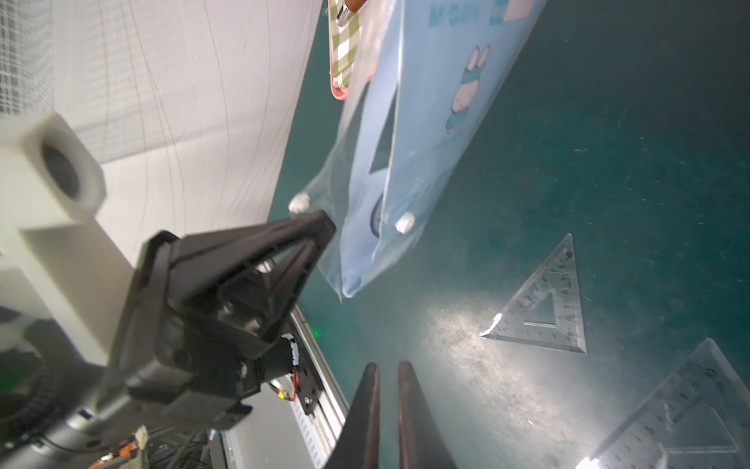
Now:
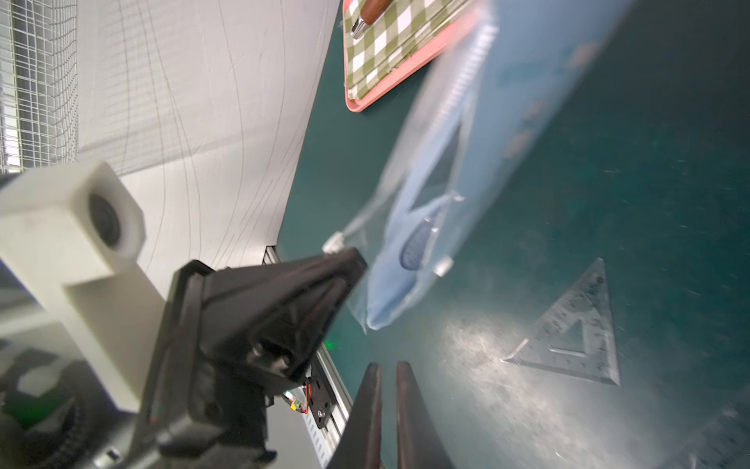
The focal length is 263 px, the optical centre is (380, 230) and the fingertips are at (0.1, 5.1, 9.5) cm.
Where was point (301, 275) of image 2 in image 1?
[269, 235]
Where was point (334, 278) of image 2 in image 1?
[303, 241]
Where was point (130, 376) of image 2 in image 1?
[97, 330]
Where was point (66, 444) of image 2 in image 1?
[35, 401]
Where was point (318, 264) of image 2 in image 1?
[285, 225]
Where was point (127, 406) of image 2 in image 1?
[95, 360]
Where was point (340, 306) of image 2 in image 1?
[311, 269]
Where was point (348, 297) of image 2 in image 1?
[319, 259]
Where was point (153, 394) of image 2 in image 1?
[121, 347]
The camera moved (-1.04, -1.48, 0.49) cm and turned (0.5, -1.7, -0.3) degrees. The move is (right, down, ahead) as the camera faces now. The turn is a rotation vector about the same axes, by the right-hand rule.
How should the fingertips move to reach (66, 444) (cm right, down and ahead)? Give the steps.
Match in image 1: (35, 401)
Lens distortion: small
Corrected for the turn = (35, 401) rotated by (-0.5, 1.7, 0.3) degrees = (53, 396)
Shift in y = 396 - 444 = -48 px
Pixels from centre = 396 - 230 = 166 px
Depth = (focal length * move down - pixels from centre * move ahead) / shift = (263 * (-1.48) - 166 * 0.49) / (-48) = (-389.24 - 81.34) / (-48) = -470.58 / (-48) = 9.8 cm
Right of the camera ≈ -11.7 cm
Down from the camera ≈ 7.4 cm
From the fingertips = (right, down, depth) - fingertips = (-11.7, 7.4, 9.8) - (0.1, 5.1, 9.5) = (-11.8, 2.3, 0.3) cm
If I closed now, would that point be between the fingertips? no
